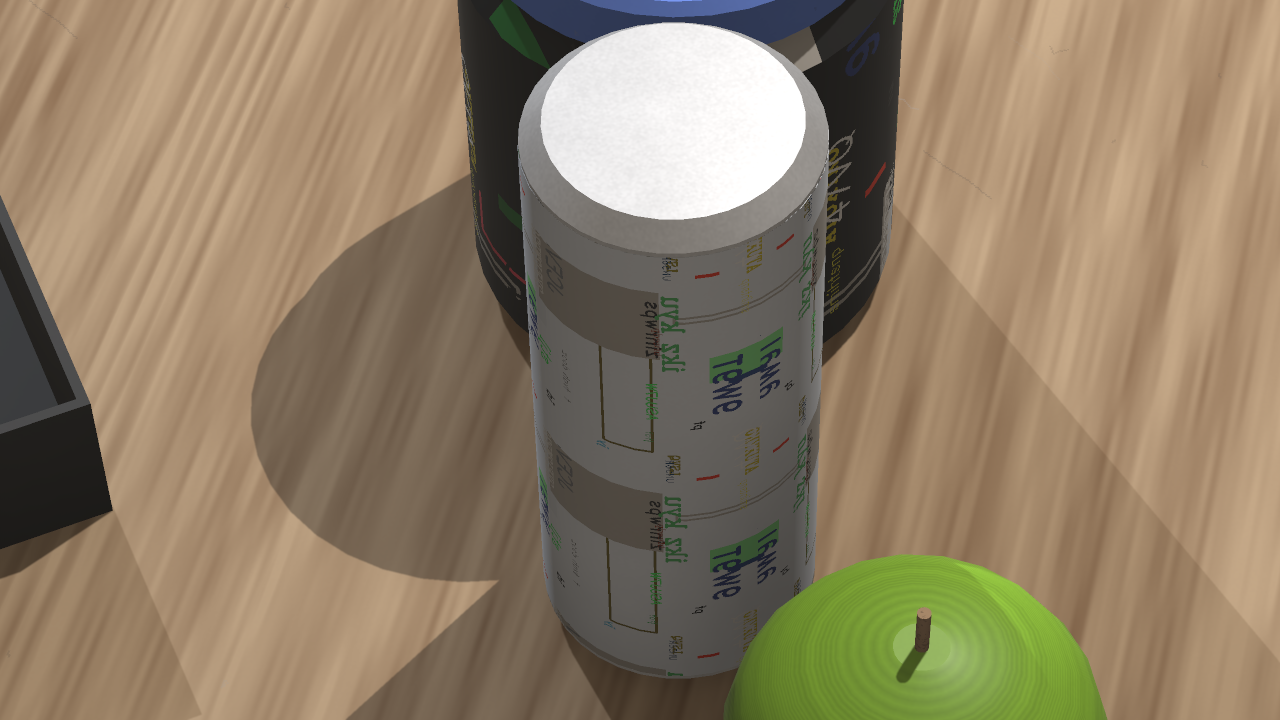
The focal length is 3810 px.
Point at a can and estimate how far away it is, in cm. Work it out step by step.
Position in the image: (675, 339)
Edges: (530, 351), (821, 351)
Size in pixels = 821 − 530 = 291 px
True size ≈ 5.2 cm
Depth = focal length × true size / size in pixels = 3810 × 5.2 / 291 = 68.1 cm
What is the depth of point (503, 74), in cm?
72.3
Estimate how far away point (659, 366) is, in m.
0.66
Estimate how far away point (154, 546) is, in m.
0.76
